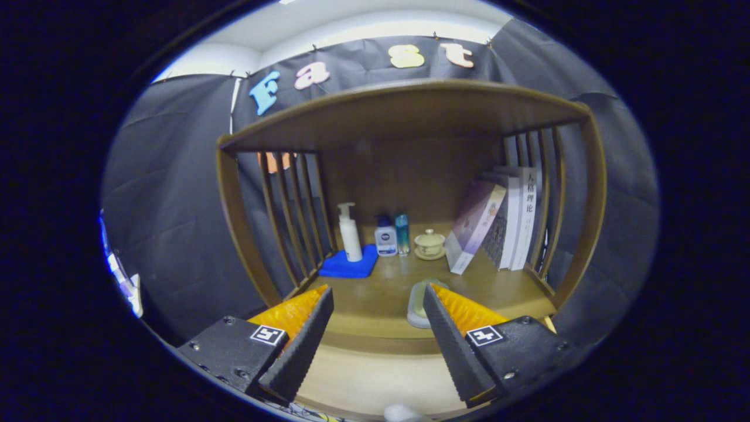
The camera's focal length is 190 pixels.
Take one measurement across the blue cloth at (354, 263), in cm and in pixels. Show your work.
Physical size ≈ 16.0 cm
Edge pixels: (319, 271), (377, 259)
Apparent size = √((377 − 319)² + (271 − 259)²) = 59 px
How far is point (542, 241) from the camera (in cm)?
29.5
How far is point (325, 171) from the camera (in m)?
0.544
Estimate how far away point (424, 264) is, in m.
0.486
